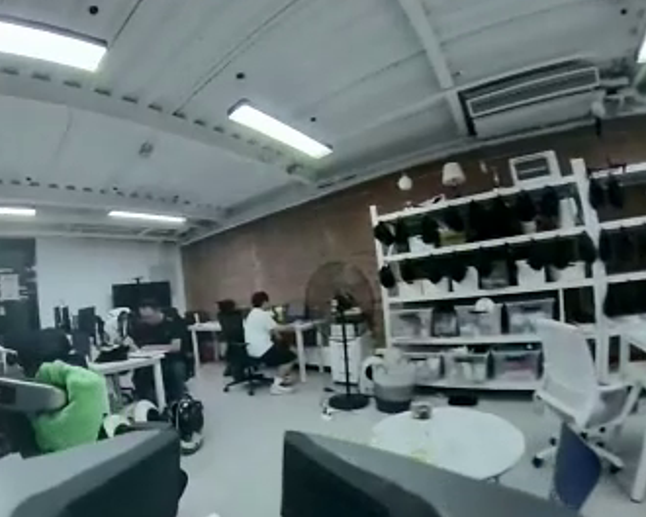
Operator: I wonder if pixel (x=355, y=241) is further away from the camera than pixel (x=388, y=335). Write 1 for yes and 0 for no.
Robot: 1
Operator: Please determine how far apart pixel (x=453, y=463) and pixel (x=151, y=369) are. Report lengths in m.
Robot: 2.49
Operator: Depth of pixel (x=151, y=369) from the viewer in m?
Robot: 2.25
Operator: the depth at pixel (x=453, y=463) in m?
Robot: 0.72
Operator: How far is pixel (x=408, y=79) from where the picture was taken in m?
Robot: 2.57
Operator: Could you tell me how far apart pixel (x=26, y=187) and pixel (x=335, y=331) really are in m?
Robot: 4.28
Operator: How far into the scene is pixel (x=335, y=331), counting from the camera in m?
Robot: 3.49
